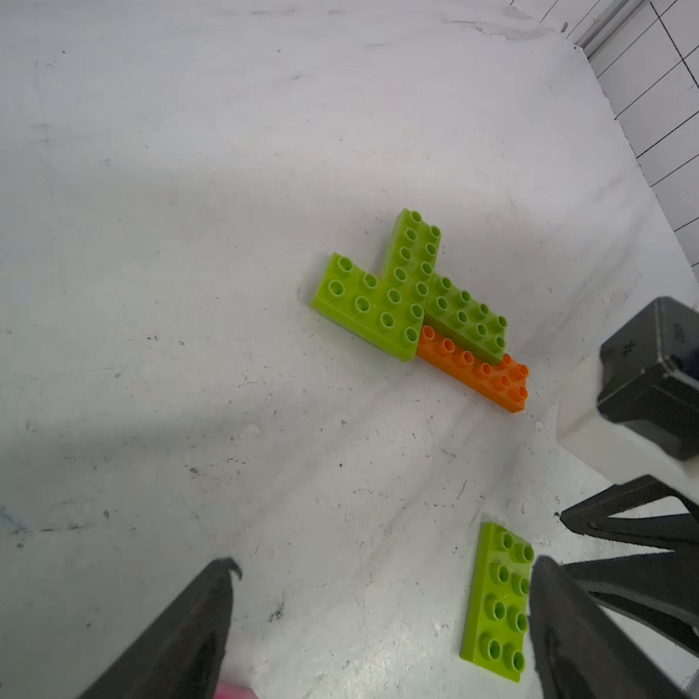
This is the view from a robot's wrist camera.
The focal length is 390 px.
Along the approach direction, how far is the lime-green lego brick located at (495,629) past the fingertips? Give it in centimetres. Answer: 5.4 centimetres
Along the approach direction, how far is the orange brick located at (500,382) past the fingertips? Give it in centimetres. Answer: 15.5 centimetres
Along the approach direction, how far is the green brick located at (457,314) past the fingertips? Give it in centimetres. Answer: 16.5 centimetres
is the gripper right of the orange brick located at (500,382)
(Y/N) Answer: N
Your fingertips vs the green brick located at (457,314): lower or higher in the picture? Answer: Lower
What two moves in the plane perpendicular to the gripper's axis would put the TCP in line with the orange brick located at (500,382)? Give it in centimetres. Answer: Right 9.0 centimetres, down 4.4 centimetres
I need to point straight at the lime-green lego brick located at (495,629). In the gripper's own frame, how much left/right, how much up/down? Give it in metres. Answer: Right 0.068 metres, down 0.119 metres
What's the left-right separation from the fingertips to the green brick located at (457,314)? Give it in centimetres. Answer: Right 6.1 centimetres
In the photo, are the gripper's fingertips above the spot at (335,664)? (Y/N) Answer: Y
